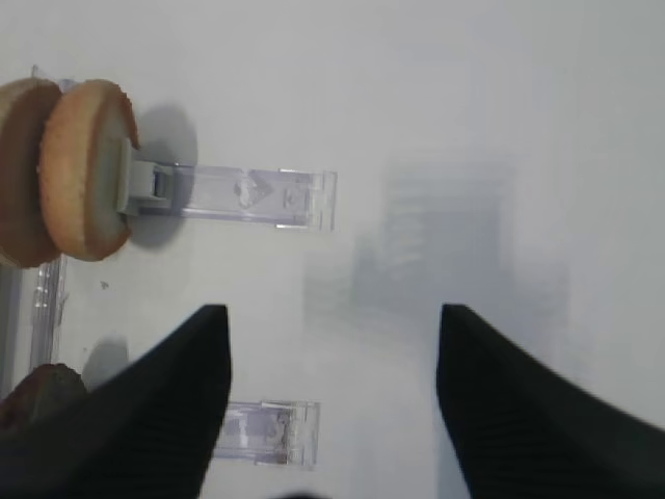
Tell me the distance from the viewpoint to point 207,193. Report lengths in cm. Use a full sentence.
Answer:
Point 207,193 has a depth from the camera of 32 cm.
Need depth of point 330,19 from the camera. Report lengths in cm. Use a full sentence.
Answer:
In this image, the depth of point 330,19 is roughly 32 cm.
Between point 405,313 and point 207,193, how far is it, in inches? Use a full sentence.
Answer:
Point 405,313 lies at a distance from point 207,193 of about 6 in.
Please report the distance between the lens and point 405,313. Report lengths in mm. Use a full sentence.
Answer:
Point 405,313 is at a depth of 325 mm.
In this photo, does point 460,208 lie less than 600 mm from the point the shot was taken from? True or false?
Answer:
true
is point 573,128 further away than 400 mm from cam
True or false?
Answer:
false
